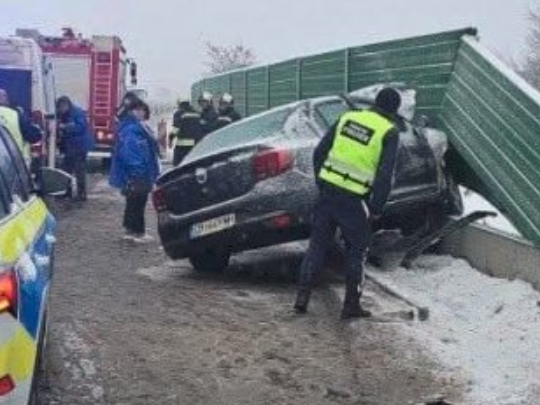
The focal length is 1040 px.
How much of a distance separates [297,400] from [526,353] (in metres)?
1.67

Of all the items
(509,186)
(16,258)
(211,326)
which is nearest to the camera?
(16,258)

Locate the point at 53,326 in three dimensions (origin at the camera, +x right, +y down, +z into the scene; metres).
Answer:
(-1.54, 0.89, 7.31)

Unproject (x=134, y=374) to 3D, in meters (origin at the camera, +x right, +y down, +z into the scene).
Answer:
(-0.81, 1.03, 6.14)

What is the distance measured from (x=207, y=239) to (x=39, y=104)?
314 inches

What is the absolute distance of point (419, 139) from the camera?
9.64 meters

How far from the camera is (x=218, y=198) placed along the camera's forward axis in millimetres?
9204

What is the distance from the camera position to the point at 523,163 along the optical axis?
29.5 ft

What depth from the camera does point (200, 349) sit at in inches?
268

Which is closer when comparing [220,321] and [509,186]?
[220,321]

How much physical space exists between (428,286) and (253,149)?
1887 mm

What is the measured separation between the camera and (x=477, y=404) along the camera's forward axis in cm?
567

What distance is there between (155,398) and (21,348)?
2.11 metres

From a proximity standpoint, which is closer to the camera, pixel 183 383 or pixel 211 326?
pixel 183 383

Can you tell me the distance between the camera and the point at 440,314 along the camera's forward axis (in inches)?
314

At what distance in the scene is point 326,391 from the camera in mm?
5951

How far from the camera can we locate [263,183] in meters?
8.99

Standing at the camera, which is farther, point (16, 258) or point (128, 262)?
point (128, 262)

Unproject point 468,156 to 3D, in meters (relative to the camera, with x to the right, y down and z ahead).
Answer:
(1.89, -0.43, 10.41)

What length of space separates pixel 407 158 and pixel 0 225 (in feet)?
19.7

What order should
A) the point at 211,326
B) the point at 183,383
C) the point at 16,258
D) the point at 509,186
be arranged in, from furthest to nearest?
the point at 509,186, the point at 211,326, the point at 183,383, the point at 16,258

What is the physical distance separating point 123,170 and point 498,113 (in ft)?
15.7

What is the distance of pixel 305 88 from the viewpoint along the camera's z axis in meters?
18.4
